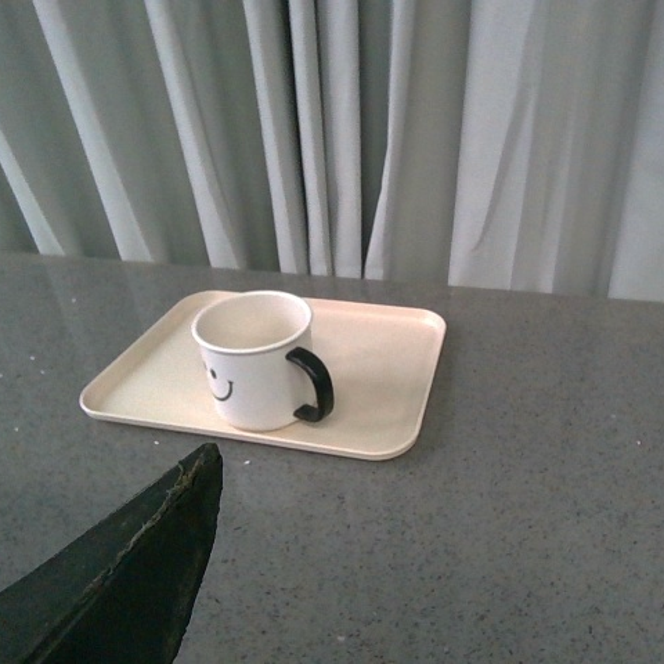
Sideways move to line up with the handle, please. Measure in millimetres.
=> It comes to 89mm to the left.
Along the gripper's forward direction, how far do the fingertips have left to the handle? Measure in millimetres.
=> Approximately 278mm.
